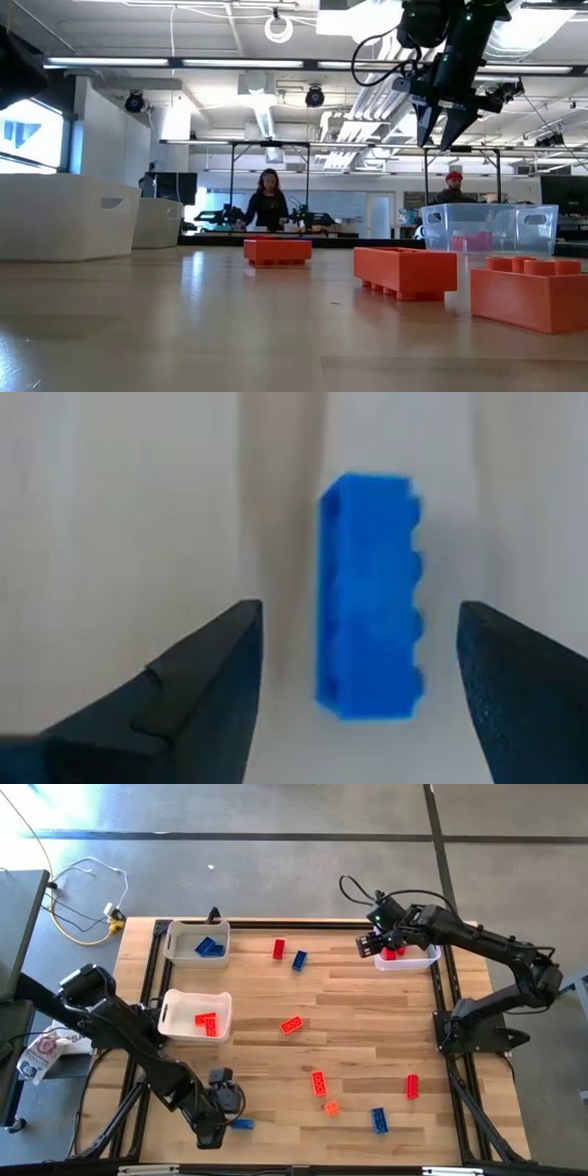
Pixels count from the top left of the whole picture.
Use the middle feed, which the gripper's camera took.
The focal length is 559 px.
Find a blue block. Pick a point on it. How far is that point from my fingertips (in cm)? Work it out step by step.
Where the fingertips would meet: pixel (370, 630), depth: about 11.0 cm
Blue block: pixel (368, 597), depth: about 14.7 cm
Ahead = object depth - fingertip depth = 14.7 - 11.0 = 3.7 cm
Right of the fingertips: about 0.3 cm
Down from the fingertips: about -0.2 cm
Distance = sqrt(ahead^2 + right^2 + down^2) = sqrt(3.7^2 + 0.3^2 + (-0.2)^2) = 3.7 cm
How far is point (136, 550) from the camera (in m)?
0.167
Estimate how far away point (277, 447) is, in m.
0.181
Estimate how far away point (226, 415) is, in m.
0.179
